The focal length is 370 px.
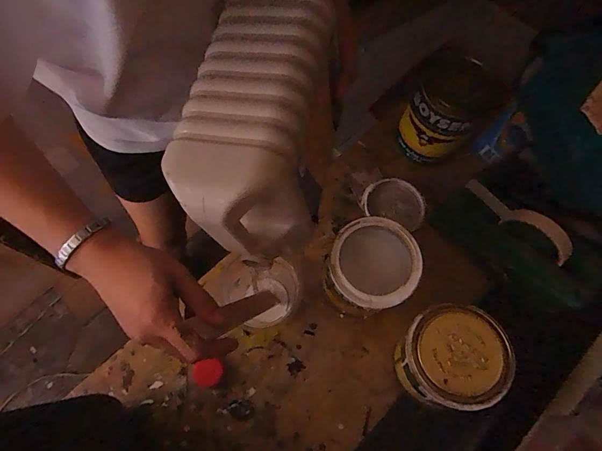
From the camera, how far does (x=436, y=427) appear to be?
0.47 metres

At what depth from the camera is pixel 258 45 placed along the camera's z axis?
306 mm

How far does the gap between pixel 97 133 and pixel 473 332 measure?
542 mm

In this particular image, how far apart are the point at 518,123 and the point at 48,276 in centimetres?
126.0

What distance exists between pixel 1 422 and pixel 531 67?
656 mm

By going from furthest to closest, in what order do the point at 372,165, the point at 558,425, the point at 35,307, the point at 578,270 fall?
the point at 35,307, the point at 372,165, the point at 578,270, the point at 558,425

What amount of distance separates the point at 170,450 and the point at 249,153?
405 mm

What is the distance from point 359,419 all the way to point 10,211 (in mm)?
452

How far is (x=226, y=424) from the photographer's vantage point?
1.560 feet

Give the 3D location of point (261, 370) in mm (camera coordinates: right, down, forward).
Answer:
(-53, 195, 498)

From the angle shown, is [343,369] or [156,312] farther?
[343,369]

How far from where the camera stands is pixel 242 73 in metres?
0.30

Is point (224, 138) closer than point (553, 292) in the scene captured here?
Yes

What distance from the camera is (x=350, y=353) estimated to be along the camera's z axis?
1.669ft

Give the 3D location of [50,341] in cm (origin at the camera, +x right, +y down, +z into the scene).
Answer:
(-76.1, 35.2, 112.9)

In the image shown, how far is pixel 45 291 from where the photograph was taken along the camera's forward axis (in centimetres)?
112.3

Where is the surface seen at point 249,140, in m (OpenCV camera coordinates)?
(-0.038, -0.063, 0.275)

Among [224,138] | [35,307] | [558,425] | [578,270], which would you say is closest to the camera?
[224,138]

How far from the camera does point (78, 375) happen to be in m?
1.12

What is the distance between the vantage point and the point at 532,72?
47.7cm

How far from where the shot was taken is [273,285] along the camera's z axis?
0.52 m

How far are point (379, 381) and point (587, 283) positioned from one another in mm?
285

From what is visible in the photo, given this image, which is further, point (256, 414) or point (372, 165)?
point (372, 165)
